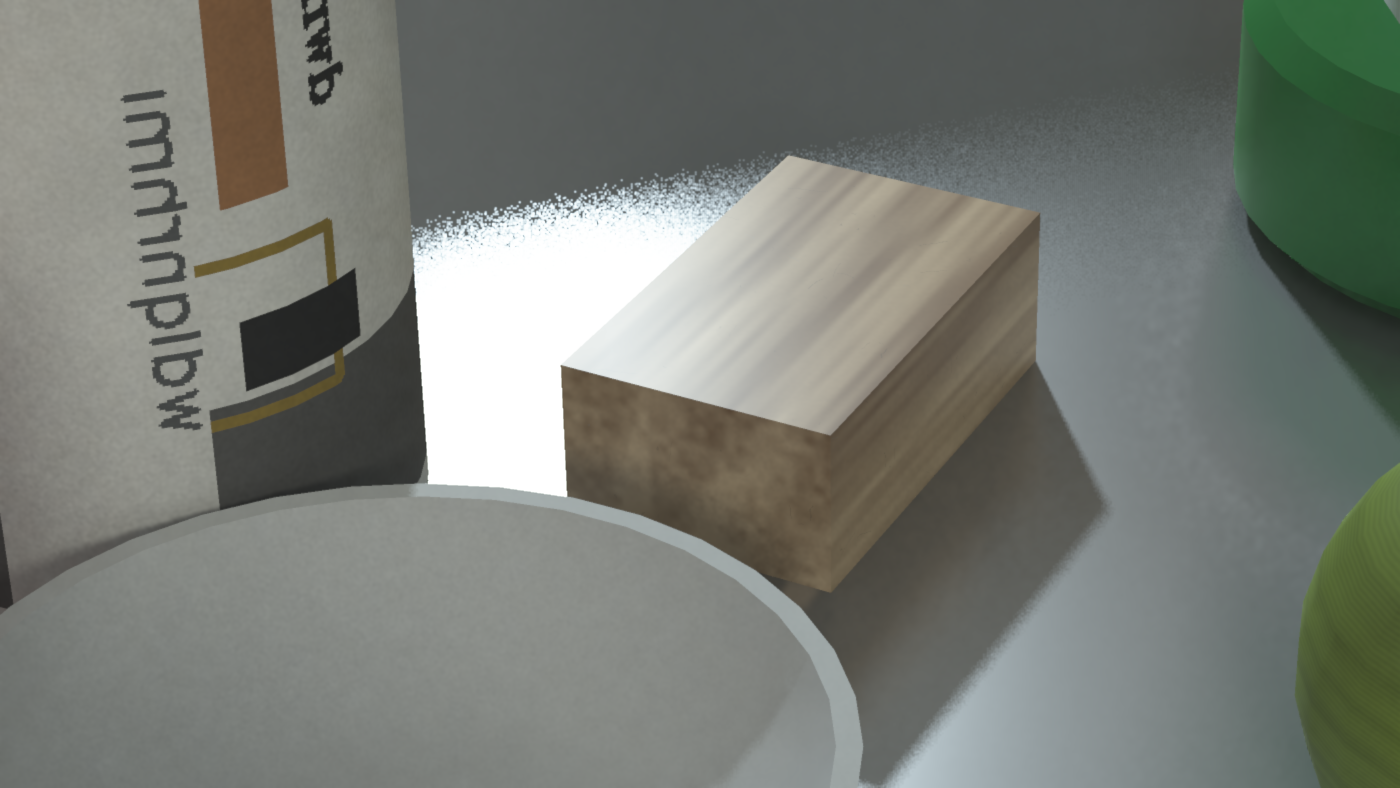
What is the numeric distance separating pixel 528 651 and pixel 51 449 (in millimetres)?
62

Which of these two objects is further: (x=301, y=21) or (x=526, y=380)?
(x=526, y=380)

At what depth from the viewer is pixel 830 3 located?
61.8 cm

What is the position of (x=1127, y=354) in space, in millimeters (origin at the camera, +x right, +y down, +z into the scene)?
(61, -6, 516)

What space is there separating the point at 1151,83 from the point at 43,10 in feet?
0.769

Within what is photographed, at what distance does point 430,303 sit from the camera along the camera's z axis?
533 millimetres

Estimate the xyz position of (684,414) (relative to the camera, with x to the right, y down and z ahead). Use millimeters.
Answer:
(-2, 3, 464)

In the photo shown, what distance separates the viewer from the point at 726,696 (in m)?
0.424

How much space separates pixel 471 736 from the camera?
1.427 ft

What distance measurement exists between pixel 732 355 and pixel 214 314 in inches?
2.90

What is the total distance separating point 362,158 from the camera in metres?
0.441

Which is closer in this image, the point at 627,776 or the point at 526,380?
the point at 627,776

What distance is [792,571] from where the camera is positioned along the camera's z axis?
1.536 feet

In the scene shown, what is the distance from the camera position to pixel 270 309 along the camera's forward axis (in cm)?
43.6

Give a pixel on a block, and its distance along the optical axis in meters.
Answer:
(805, 366), 0.469 meters

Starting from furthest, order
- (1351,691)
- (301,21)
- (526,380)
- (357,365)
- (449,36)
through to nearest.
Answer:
(449,36) → (526,380) → (357,365) → (301,21) → (1351,691)

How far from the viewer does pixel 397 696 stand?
439 mm
